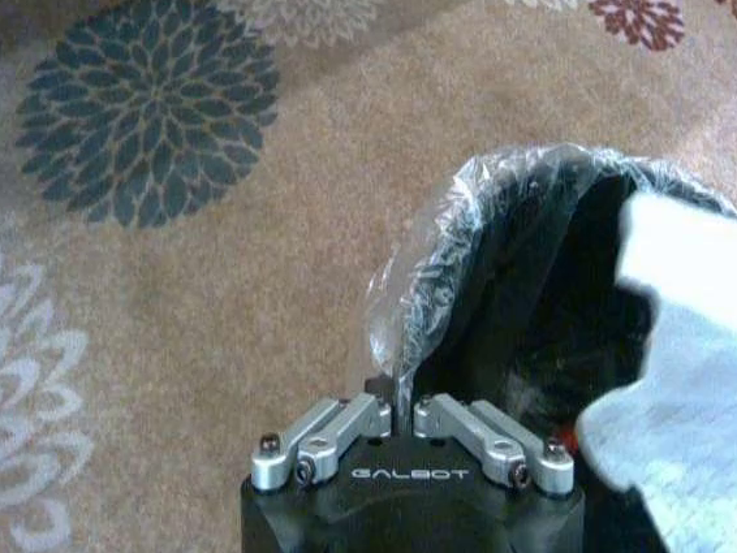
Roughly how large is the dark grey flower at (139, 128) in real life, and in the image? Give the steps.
True size ≈ 34.4 cm
Edges: (96, 220), (200, 0)
Apparent size = √((200 - 96)² + (220 - 0)²) = 243 px
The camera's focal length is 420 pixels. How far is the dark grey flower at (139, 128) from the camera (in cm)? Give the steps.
Distance from the camera = focal length · true size / apparent size = 420 · 34.4 / 243 = 59.5 cm
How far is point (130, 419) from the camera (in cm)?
46.0
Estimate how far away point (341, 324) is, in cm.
52.8
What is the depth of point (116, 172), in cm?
57.8
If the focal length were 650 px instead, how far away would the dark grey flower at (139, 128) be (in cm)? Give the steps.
Distance from the camera = focal length · true size / apparent size = 650 · 34.4 / 243 = 92.0 cm
